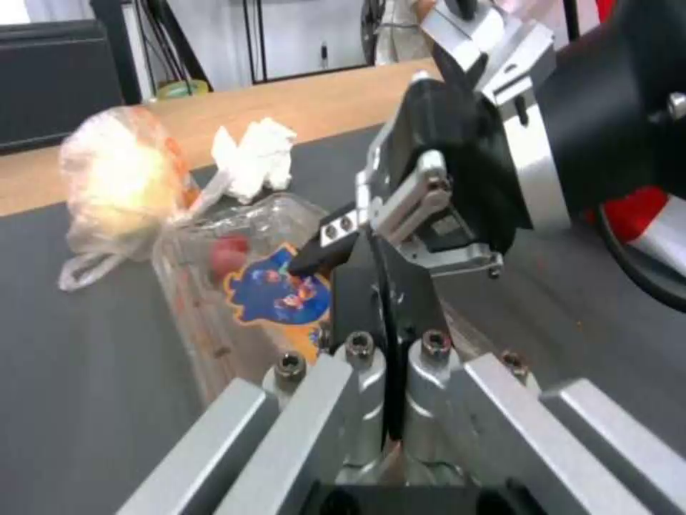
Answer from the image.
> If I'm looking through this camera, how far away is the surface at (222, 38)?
278.4 centimetres.
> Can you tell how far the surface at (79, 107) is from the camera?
43.3 centimetres.
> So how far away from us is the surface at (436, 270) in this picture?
17.6 centimetres.
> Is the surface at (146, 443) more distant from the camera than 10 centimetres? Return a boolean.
True
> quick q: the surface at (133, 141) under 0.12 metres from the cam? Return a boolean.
False
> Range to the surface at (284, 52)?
304.0 centimetres.
